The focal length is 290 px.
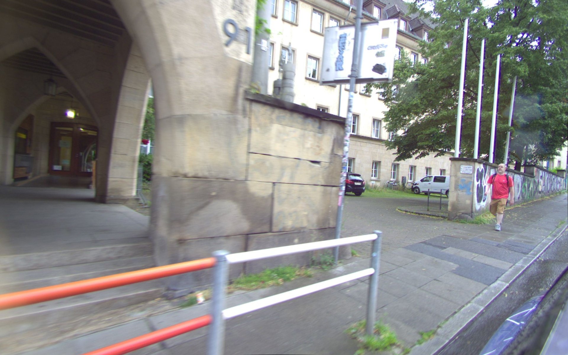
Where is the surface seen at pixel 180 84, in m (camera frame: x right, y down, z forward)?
(-1.00, -0.86, 2.93)

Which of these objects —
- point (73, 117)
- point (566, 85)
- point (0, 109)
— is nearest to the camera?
point (0, 109)

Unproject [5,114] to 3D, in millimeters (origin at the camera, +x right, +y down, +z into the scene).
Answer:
(-8715, -1827, 9322)

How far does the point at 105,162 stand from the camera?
6.88m

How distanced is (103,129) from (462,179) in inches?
393

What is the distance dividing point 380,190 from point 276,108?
24872 mm

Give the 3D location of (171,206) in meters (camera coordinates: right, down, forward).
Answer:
(-1.13, 0.32, 3.06)

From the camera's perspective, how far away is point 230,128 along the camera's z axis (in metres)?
3.31

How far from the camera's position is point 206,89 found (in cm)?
310

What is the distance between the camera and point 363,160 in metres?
27.4

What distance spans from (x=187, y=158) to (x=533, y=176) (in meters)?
17.7

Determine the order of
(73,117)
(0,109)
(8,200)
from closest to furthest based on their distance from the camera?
1. (8,200)
2. (0,109)
3. (73,117)

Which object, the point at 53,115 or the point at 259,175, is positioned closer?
the point at 259,175

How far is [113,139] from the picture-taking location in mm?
6474

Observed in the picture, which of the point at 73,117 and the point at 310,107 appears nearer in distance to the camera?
the point at 310,107

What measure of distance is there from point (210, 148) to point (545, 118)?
706 inches

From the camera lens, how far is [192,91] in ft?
9.88

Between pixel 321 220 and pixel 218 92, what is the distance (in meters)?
5.73

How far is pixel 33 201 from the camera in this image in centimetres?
601

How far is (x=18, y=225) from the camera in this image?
3.78m

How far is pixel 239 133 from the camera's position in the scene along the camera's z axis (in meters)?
3.39

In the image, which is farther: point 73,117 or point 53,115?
point 53,115

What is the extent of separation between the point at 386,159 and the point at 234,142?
27847 mm
